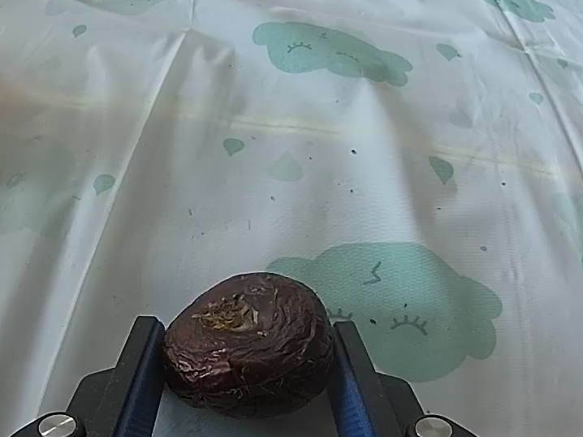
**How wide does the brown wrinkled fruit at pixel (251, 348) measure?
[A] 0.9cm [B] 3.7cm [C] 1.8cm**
[B] 3.7cm

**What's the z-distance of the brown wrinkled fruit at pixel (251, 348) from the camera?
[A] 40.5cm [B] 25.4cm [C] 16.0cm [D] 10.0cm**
[D] 10.0cm

